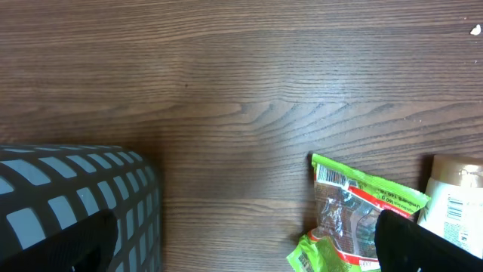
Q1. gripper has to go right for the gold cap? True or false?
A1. True.

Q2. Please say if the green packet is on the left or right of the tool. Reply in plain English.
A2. Should be right.

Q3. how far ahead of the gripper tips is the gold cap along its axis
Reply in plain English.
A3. 149 mm more.

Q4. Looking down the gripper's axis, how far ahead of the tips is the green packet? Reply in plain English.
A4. 147 mm.

